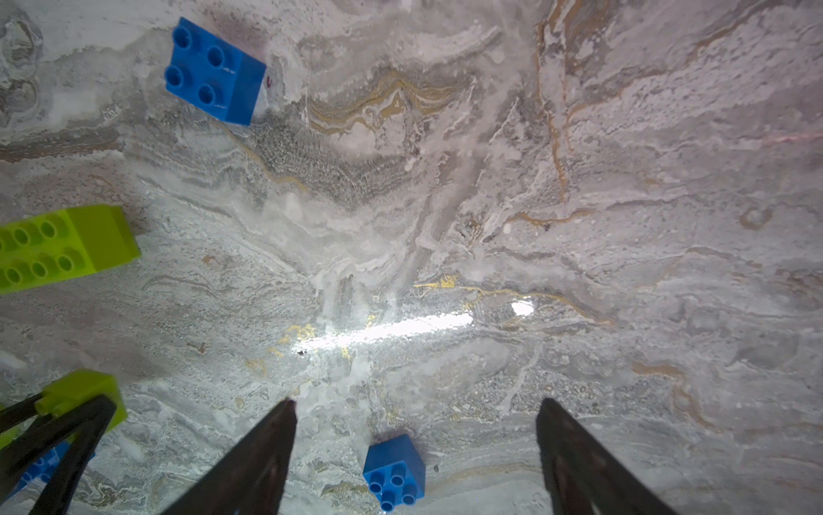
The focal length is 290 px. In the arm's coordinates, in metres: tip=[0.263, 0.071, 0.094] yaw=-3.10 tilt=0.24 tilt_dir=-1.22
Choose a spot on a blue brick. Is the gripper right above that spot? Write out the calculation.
Blue brick: at (395, 472)
Going straight down, the gripper lands at: (424, 305)
Gap right in the picture ≈ -0.016 m
Gap up in the picture ≈ -0.101 m
Picture right, in the arm's axes = (cos(yaw), sin(yaw)) = (cos(-3.10), sin(-3.10)) = (-0.999, -0.042)
Picture up, in the arm's axes = (-sin(yaw), cos(yaw)) = (0.042, -0.999)
Move = gap right × picture right + gap up × picture up = -0.016 × (-0.999, -0.042) + (-0.101) × (0.042, -0.999) = (0.012, 0.102) m
Goal = tip + move = (0.263, 0.071) + (0.012, 0.102) = (0.275, 0.173) m
Length of the move = √(0.012² + 0.102²) = 0.103 m
Lined up (within 0.02 m)? 0.103 ≥ 0.02, so no
